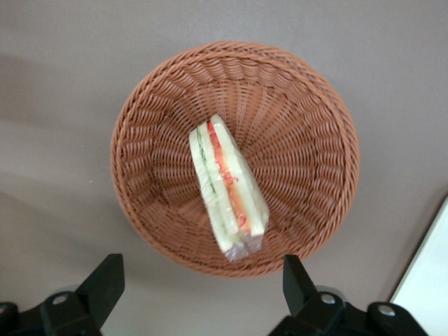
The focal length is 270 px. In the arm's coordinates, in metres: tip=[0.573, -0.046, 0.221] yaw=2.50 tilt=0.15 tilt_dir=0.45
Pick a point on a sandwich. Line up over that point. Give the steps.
Sandwich: pixel (225, 185)
Where the gripper would land: (221, 186)
Offset right in the image: about 0.004 m
Offset up in the image: about 0.001 m
Image right, in the arm's axes = (cos(yaw), sin(yaw)) = (cos(2.50), sin(2.50)) = (-0.801, 0.598)
Image up, in the arm's axes = (-sin(yaw), cos(yaw)) = (-0.598, -0.801)
Move = offset right * image right + offset up * image up = 0.004 * (-0.801, 0.598) + 0.001 * (-0.598, -0.801) = (-0.004, 0.002) m
New position = tip + move = (0.573, -0.046) + (-0.004, 0.002) = (0.569, -0.044) m
Distance to move = sqrt((-0.004)^2 + 0.002^2) = 0.004 m
Lined up to begin with (within 0.02 m)? 0.004 < 0.02, so yes
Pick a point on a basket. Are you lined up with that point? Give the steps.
Basket: pixel (141, 134)
Where the gripper would land: (221, 186)
Offset right in the image: about -0.103 m
Offset up in the image: about 0.046 m
Image right, in the arm's axes = (cos(yaw), sin(yaw)) = (cos(2.50), sin(2.50)) = (-0.801, 0.598)
Image up, in the arm's axes = (-sin(yaw), cos(yaw)) = (-0.598, -0.801)
Move = offset right * image right + offset up * image up = -0.103 * (-0.801, 0.598) + 0.046 * (-0.598, -0.801) = (0.055, -0.098) m
New position = tip + move = (0.573, -0.046) + (0.055, -0.098) = (0.628, -0.144) m
Distance to move = sqrt(0.055^2 + (-0.098)^2) = 0.112 m
Lined up (within 0.02 m)? 0.112 >= 0.02, so no
